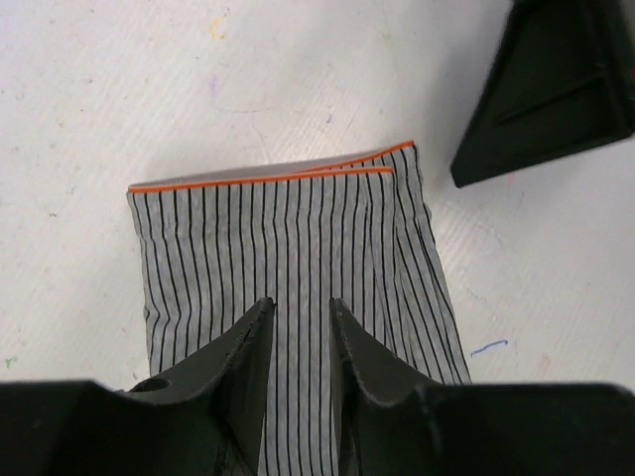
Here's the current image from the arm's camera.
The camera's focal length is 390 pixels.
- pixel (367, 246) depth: 21 cm
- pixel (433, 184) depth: 23 cm
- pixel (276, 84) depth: 23 cm
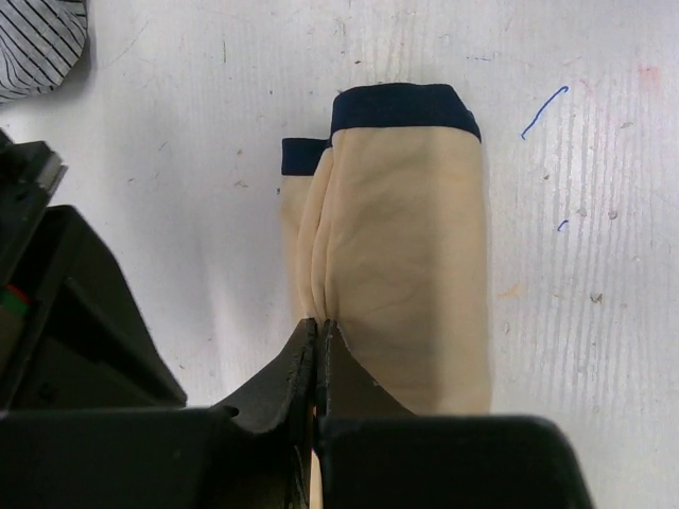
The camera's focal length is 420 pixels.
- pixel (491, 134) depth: 16 cm
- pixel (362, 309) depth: 14 cm
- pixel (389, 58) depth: 17 cm
